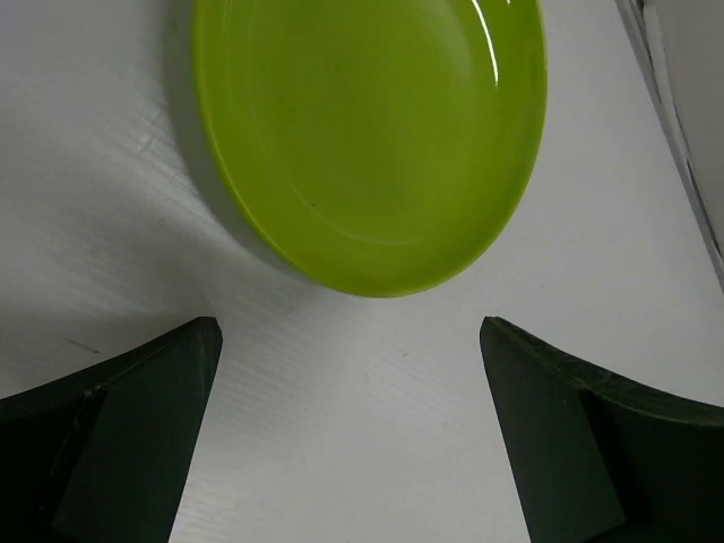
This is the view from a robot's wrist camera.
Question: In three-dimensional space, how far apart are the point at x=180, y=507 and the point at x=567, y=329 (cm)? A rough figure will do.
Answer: ~23 cm

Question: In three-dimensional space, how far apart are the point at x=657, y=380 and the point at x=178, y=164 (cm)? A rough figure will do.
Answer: ~41 cm

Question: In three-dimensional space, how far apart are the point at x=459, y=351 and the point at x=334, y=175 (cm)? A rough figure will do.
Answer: ~12 cm

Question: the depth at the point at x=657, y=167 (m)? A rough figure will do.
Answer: ~0.30 m

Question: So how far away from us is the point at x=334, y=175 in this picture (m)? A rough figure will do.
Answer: ~0.16 m

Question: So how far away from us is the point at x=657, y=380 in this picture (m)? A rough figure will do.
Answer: ~0.38 m

